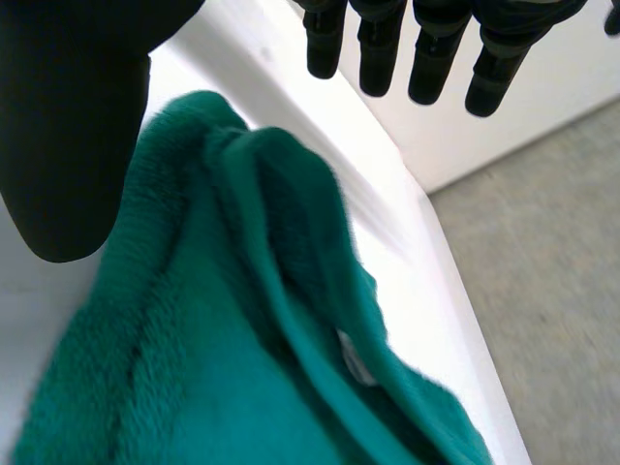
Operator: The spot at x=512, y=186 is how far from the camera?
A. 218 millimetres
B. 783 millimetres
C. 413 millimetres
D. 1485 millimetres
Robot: B
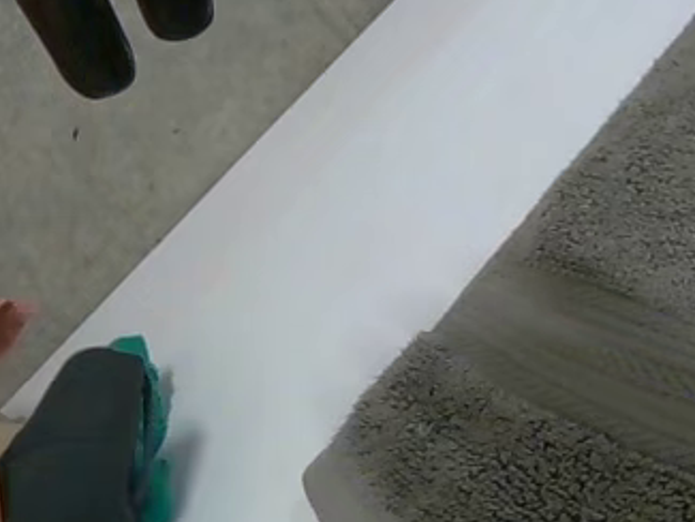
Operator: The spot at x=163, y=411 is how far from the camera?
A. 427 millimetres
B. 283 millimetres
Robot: A
